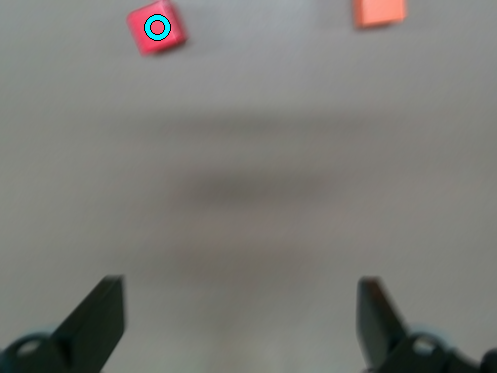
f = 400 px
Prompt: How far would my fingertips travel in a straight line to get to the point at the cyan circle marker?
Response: 38.4cm.

